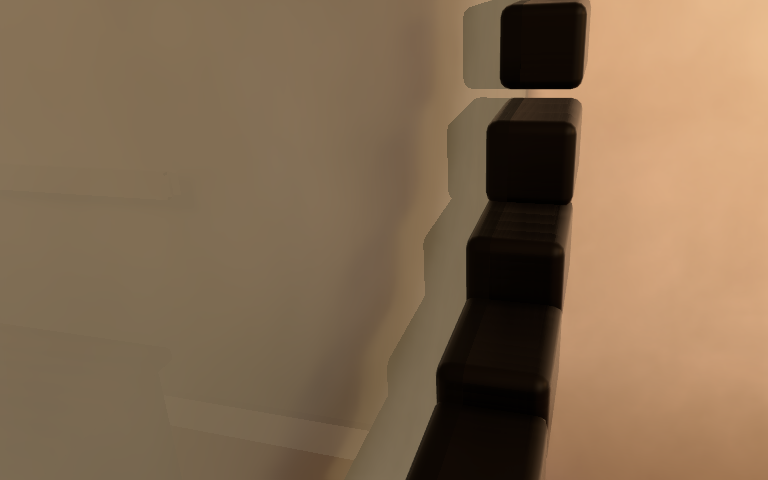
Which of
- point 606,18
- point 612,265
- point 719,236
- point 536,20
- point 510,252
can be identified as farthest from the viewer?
point 612,265

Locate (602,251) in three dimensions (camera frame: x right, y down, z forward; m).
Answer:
(0.536, 0.028, 1.571)

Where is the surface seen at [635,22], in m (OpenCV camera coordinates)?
(0.534, -0.462, 1.359)

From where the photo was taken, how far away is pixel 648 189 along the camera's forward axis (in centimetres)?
148.1

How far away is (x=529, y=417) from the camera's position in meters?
0.376

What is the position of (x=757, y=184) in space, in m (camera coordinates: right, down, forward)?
(0.820, -0.122, 1.404)

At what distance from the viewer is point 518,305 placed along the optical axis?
1.488 feet

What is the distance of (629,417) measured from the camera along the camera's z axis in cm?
172.1

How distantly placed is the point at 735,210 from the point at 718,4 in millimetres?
449

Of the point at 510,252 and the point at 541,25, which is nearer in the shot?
the point at 510,252

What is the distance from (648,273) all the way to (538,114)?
1.178 meters

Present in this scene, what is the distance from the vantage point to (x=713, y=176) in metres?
1.426

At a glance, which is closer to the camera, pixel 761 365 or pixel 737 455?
pixel 761 365

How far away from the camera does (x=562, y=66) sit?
528 millimetres

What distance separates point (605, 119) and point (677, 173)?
0.203 metres

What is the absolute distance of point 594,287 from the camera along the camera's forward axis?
1613 millimetres

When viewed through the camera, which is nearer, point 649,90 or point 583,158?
point 649,90

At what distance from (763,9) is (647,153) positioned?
1.163ft

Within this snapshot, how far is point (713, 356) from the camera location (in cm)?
158.4

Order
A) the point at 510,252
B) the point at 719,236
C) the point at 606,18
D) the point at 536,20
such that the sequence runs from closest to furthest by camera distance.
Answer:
the point at 510,252
the point at 536,20
the point at 606,18
the point at 719,236

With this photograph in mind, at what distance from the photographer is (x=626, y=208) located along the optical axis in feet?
4.965

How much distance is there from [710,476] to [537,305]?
5.205 feet

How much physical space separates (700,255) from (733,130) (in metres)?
0.299
